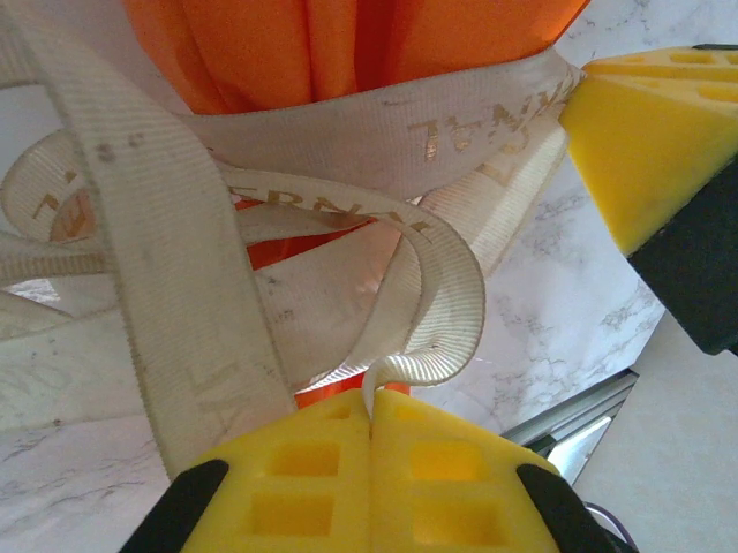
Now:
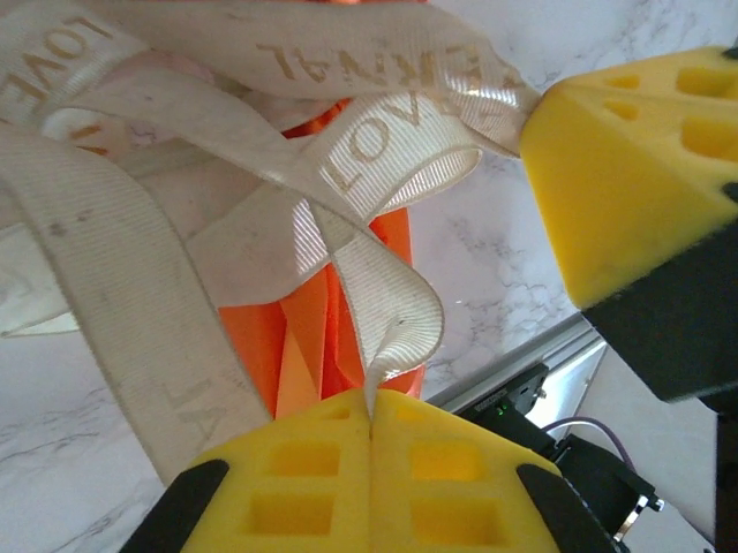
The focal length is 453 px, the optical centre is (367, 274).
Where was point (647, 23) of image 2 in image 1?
hidden
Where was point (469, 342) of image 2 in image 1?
[490, 412]
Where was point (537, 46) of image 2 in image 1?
hidden
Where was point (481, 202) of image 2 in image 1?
[524, 281]
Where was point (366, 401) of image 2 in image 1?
on the gripper
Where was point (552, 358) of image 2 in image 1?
[560, 431]
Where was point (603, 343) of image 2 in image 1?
[608, 419]
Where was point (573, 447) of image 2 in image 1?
hidden
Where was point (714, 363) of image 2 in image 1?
moved
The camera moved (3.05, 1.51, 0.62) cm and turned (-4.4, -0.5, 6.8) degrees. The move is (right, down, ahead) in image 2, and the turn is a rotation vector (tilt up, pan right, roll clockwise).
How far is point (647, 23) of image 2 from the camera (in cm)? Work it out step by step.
In image 1: hidden, so can't triangulate
Depth by eye ~ 30.8 cm
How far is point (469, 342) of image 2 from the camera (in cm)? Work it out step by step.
In image 1: (490, 412)
Lens distortion: small
Corrected for the turn = (490, 412) rotated by (4.4, 0.5, -6.8) degrees = (505, 360)
Shift in x = 505 - 469 = 36 px
Pixels from centre = 505 - 367 = 138 px
Depth = (focal length * move right - pixels from centre * move ahead) / shift = (453 * 3.05 - 138 * 0.62) / 36 = (1381.65 - 85.56) / 36 = 1296.09 / 36 = 36.0 cm
